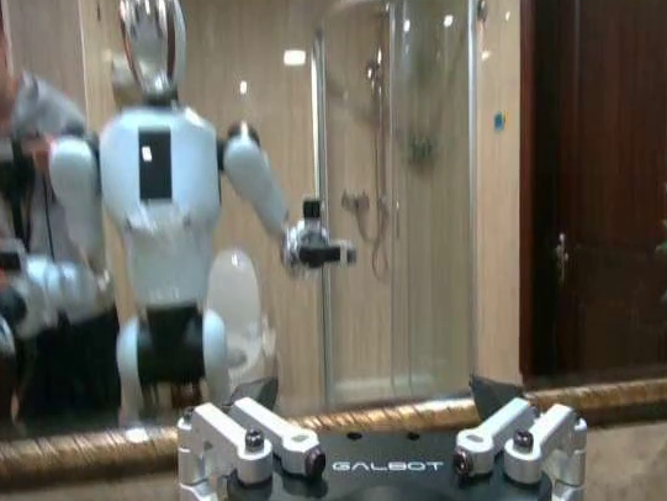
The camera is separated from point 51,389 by 141 cm.
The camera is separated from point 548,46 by 148 cm.
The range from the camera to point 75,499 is 47 cm.
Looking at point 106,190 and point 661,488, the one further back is point 106,190.
